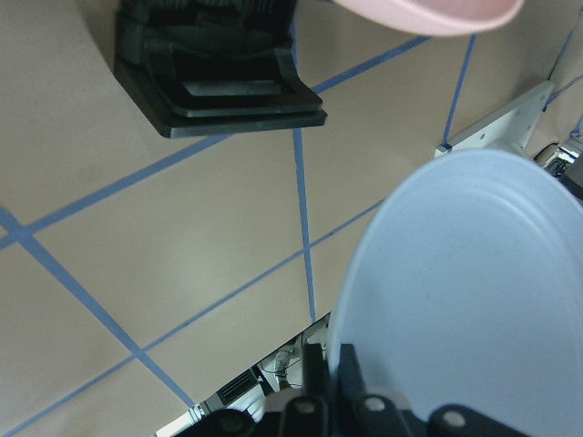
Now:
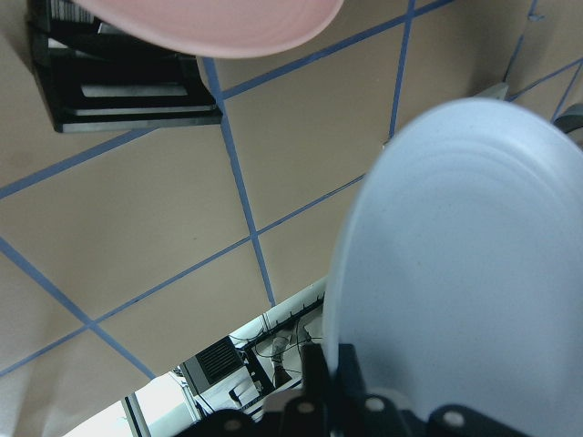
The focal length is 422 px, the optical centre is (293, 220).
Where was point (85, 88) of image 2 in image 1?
[187, 87]
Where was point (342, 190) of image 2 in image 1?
hidden
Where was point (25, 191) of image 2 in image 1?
[90, 209]
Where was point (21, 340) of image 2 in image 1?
[67, 375]
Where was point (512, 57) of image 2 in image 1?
[559, 56]
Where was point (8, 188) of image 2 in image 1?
[73, 206]
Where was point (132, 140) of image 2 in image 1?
[205, 148]
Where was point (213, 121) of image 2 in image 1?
[313, 123]
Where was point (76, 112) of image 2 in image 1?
[187, 113]
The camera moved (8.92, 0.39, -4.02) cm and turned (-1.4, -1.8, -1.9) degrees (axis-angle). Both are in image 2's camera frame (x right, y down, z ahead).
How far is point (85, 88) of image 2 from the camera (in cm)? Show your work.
In image 1: (187, 87)
Lens distortion: small
Without the rotation = (187, 87) rotated by (1.4, 1.8, 1.9) degrees = (205, 73)
Disparity in x = 205 - 85 = 120 px
Pixels from centre = 205 - 293 = -88 px
Depth = (focal length × move right - pixels from centre × move ahead) / disparity = (422 × 8.92 - (-88) × (-4.02)) / 120 = (3764.24 - 353.76) / 120 = 3410.48 / 120 = 28.4 cm
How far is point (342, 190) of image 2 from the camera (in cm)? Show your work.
In image 1: hidden, so can't triangulate
Depth by eye ≈ 64.7 cm
